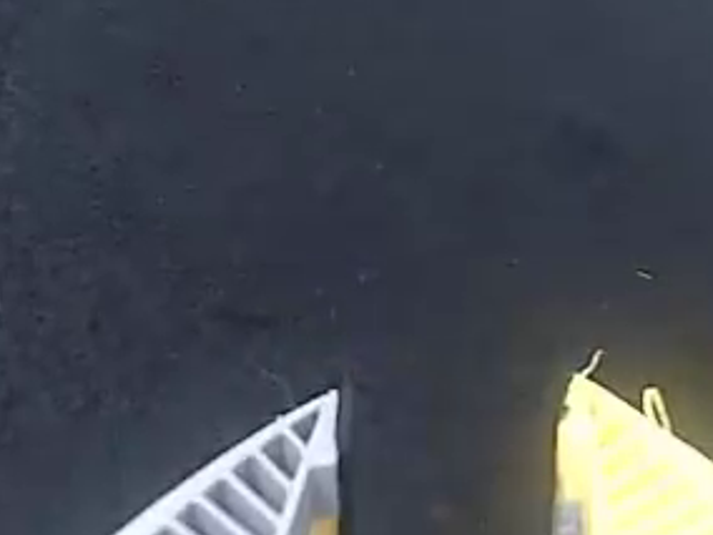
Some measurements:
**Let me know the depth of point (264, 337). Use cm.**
25.5 cm.

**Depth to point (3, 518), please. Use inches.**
8.8 in.

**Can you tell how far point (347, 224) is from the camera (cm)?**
28.2 cm.

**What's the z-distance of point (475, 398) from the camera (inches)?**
9.8 in.

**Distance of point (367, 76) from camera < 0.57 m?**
Yep.

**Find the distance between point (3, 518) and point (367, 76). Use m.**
0.157 m.

